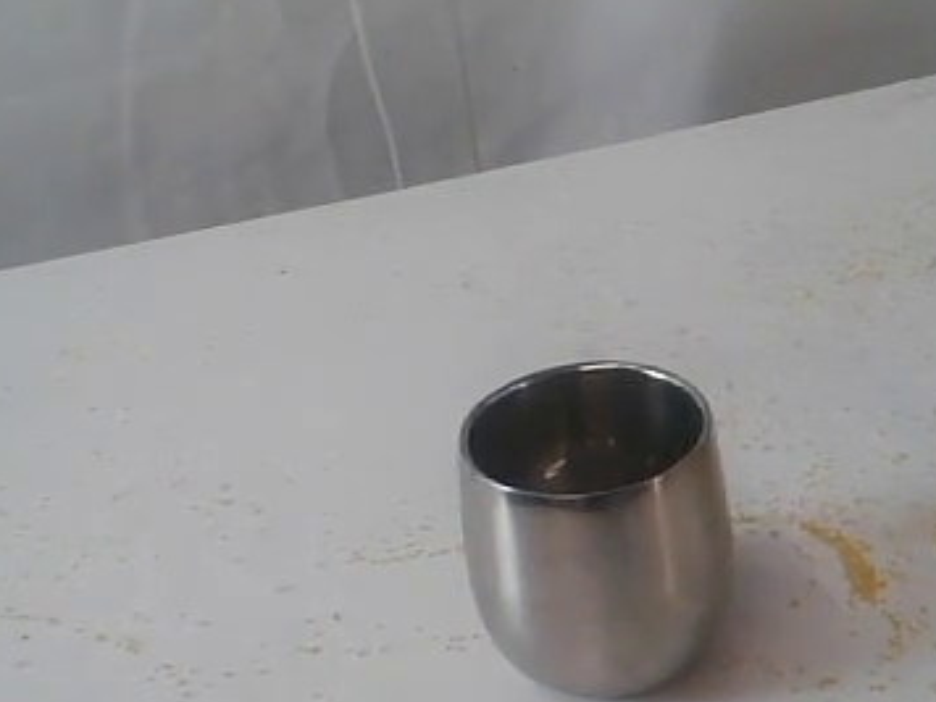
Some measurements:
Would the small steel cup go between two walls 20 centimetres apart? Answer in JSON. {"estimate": true}
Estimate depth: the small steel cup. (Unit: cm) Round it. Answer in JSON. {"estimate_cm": 32}
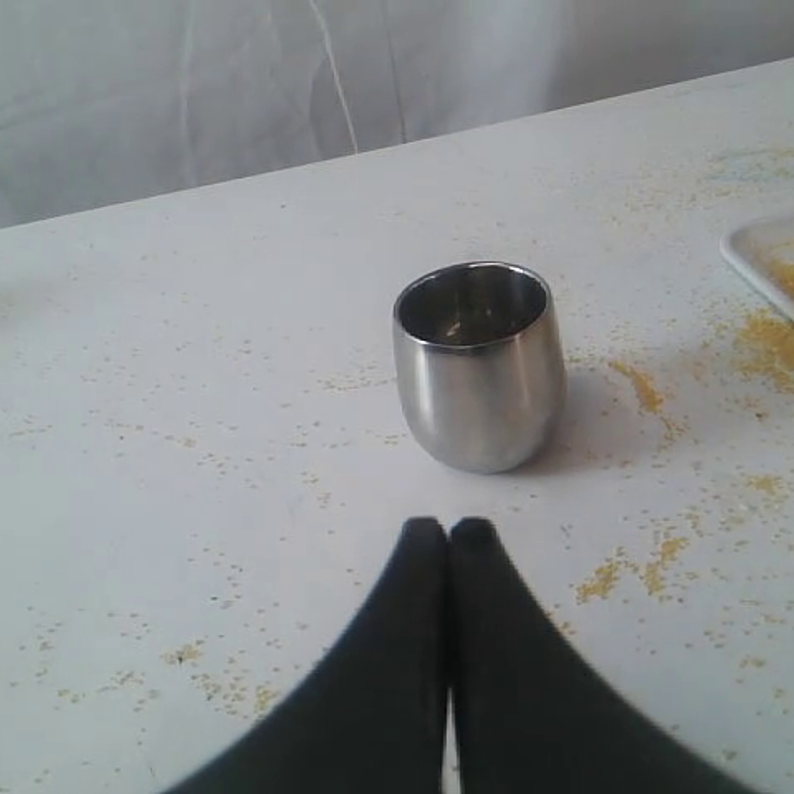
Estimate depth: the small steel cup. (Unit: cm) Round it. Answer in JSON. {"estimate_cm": 36}
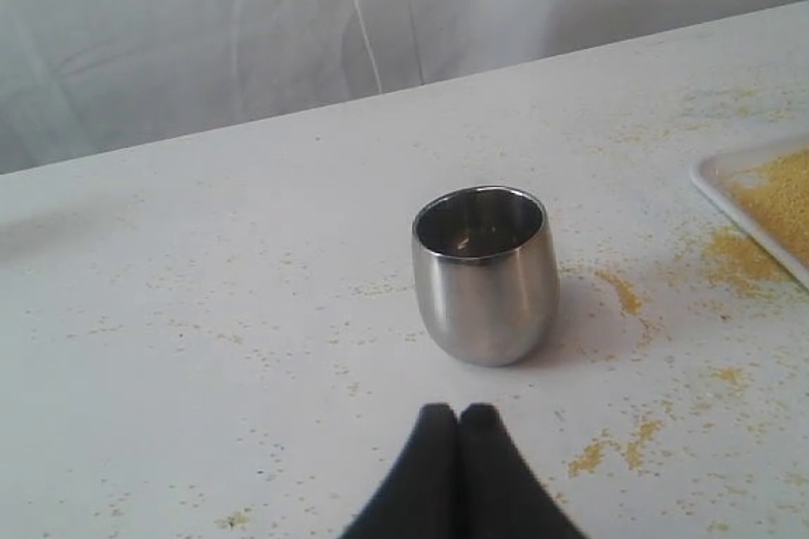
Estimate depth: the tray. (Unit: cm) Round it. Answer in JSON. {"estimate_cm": 48}
